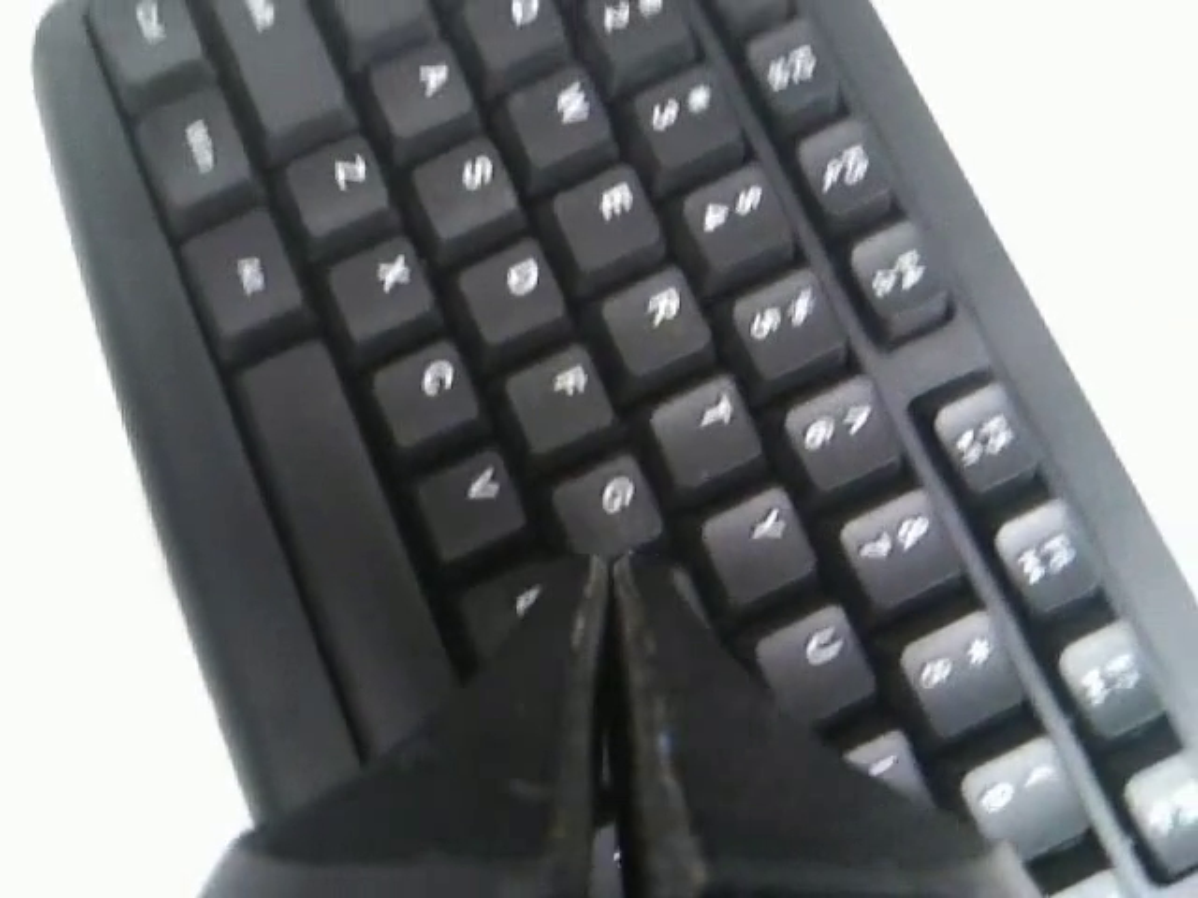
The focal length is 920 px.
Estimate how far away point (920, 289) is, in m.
0.145
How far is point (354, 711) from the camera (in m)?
0.141
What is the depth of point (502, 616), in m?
0.141
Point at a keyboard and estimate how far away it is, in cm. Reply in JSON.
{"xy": [468, 281], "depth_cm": 14.9}
